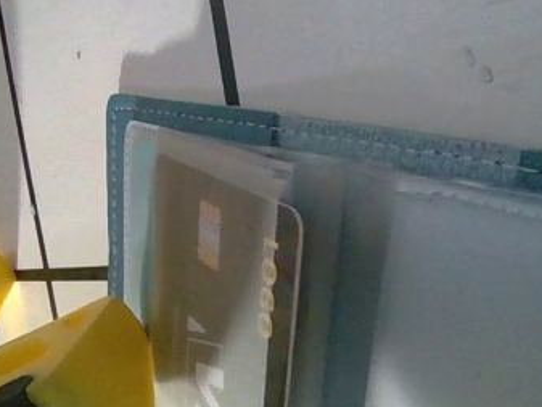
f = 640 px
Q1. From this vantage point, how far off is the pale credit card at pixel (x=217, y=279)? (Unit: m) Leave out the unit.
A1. 0.117

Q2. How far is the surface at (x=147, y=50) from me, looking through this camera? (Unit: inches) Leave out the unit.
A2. 5.5

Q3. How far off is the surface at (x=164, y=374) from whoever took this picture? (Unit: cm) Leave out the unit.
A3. 13.7

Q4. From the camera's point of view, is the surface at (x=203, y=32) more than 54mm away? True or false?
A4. True.

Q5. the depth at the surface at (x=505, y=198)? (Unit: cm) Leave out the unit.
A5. 8.6

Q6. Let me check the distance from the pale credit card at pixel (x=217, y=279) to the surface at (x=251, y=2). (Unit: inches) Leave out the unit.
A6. 2.0

